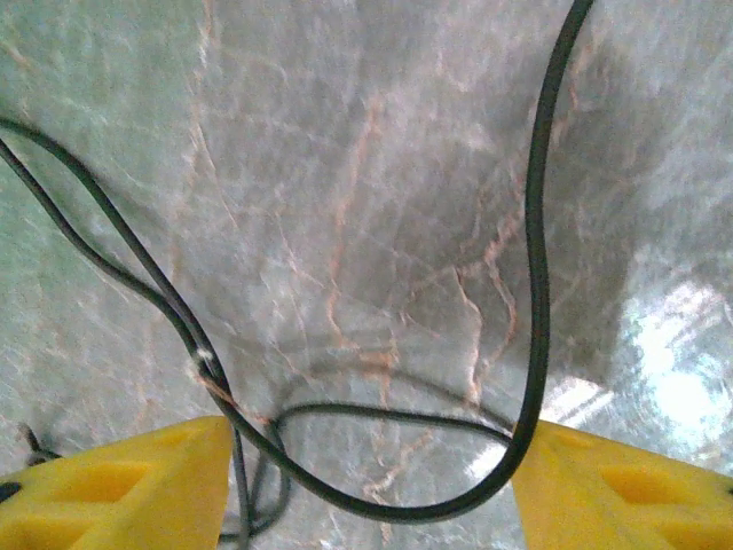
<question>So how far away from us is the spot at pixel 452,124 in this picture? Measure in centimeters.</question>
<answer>9.9 centimeters</answer>
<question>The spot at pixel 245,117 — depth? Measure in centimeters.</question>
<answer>11.5 centimeters</answer>
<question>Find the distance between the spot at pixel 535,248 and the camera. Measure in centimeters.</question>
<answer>10.0 centimeters</answer>
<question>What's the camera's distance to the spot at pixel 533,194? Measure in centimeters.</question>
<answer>9.7 centimeters</answer>
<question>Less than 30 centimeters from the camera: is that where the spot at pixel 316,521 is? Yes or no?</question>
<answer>yes</answer>
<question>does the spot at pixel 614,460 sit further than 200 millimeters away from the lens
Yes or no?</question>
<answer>no</answer>
